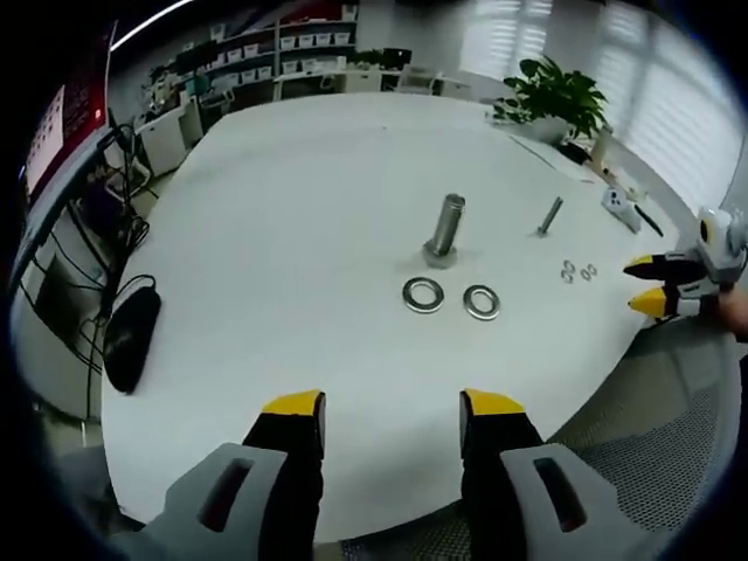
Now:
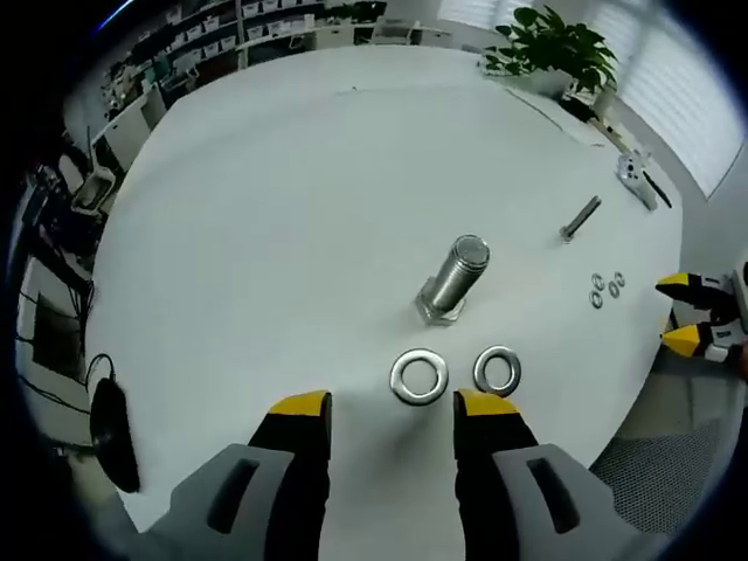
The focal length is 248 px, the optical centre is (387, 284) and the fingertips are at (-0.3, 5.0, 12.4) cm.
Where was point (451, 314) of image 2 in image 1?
[447, 259]
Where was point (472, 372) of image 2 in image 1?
[462, 297]
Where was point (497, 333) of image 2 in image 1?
[483, 277]
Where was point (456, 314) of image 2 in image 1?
[450, 258]
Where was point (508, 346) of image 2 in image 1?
[491, 287]
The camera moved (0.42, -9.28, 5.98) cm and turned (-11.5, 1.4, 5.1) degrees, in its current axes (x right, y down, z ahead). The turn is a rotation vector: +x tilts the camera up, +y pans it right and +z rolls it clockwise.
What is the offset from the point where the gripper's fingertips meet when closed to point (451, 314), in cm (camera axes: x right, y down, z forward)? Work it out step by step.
Same point in image 1: (447, 259)
Lens distortion: small
With the camera's turn undone = (447, 259) rotated by (11.5, -1.4, -5.1) degrees = (438, 202)
Disparity in y = 202 - 314 = -112 px
Pixels from centre = 202 - 284 = -82 px
Depth = (focal length * move down - pixels from centre * move ahead) / disparity = (248 * (-9.28) - (-82) * 5.98) / (-112) = (-2301.44 - (-490.36)) / (-112) = -1811.08 / (-112) = 16.2 cm
Right of the camera = (x - centre x) * depth / focal length = (451 - 387) * 16.2 / 248 = 4.2 cm
Down from the camera = (y - centre y) * depth / focal length = (314 - 284) * 16.2 / 248 = 2.0 cm
Offset = (right, down, depth) - fingertips = (4.2, 2.0, 16.2) - (-0.3, 5.0, 12.4) = (4.5, -3.0, 3.8) cm
Would the fingertips close on that exact spot? no
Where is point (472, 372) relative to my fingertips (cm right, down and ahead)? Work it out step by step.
Same point in image 1: (462, 297)
Lens distortion: small
With the camera's turn undone = (462, 297) rotated by (11.5, -1.4, -5.1) degrees = (455, 241)
Disparity in y = 241 - 372 = -131 px
Pixels from centre = 241 - 284 = -43 px
Depth = (focal length * move down - pixels from centre * move ahead) / disparity = (248 * (-9.28) - (-43) * 5.98) / (-131) = (-2301.44 - (-257.14)) / (-131) = -2044.3 / (-131) = 15.6 cm
Right of the camera ≈ 5.8 cm
Down from the camera ≈ 6.0 cm
Offset = (right, down, depth) - fingertips = (5.8, 6.0, 15.6) - (-0.3, 5.0, 12.4) = (6.1, 1.0, 3.2) cm
Would the fingertips close on that exact spot? no
